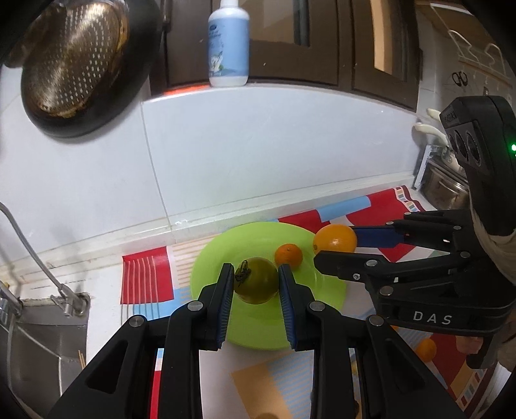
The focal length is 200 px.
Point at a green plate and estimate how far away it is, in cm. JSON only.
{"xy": [255, 326], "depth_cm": 21.5}
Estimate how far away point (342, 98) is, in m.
0.283
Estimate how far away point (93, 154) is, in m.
0.199
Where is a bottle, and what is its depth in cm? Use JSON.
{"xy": [235, 61], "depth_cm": 20.9}
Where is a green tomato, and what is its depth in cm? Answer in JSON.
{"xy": [257, 281], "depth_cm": 10.8}
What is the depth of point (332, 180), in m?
0.391
